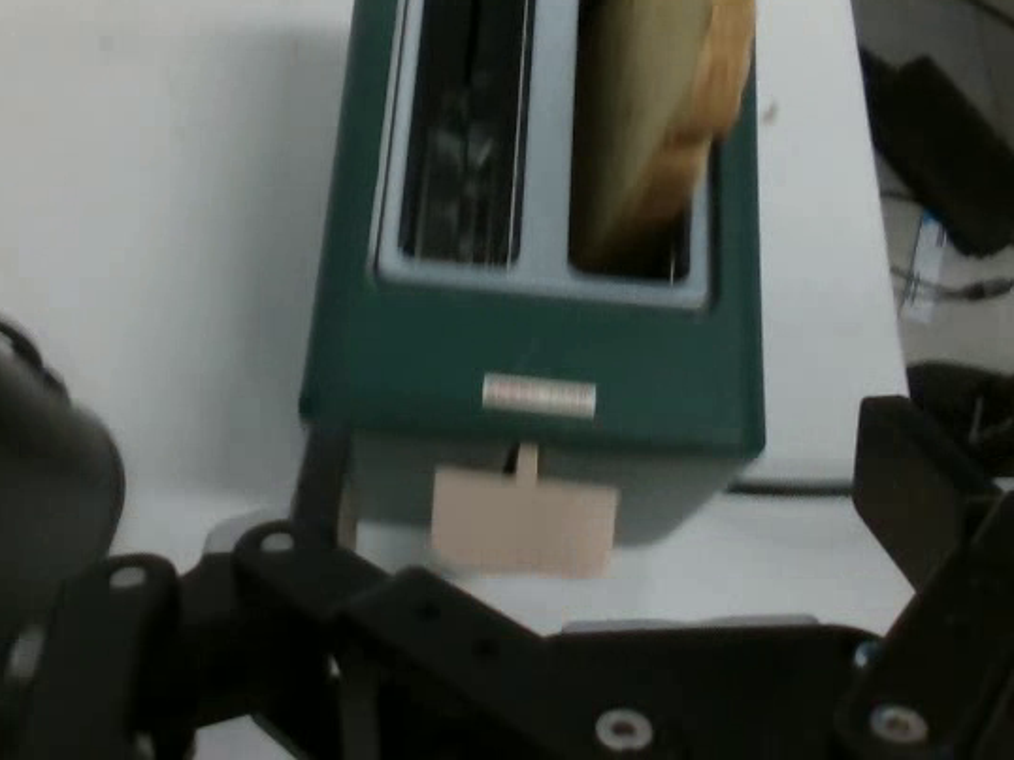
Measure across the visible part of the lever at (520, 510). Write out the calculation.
True size ≈ 5.2 cm
Edges: (432, 508), (617, 514)
Size in the image = √((617 - 432)² + (514 - 508)²) = 185 px
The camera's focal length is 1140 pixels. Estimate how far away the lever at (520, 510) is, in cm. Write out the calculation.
Depth = focal length × true size / size in the image = 1140 × 5.2 / 185 = 32.0 cm
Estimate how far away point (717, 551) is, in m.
0.469
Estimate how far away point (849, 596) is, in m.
0.463
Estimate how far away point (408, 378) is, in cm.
31.3
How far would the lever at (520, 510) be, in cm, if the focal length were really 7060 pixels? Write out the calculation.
Depth = focal length × true size / size in the image = 7060 × 5.2 / 185 = 198.4 cm
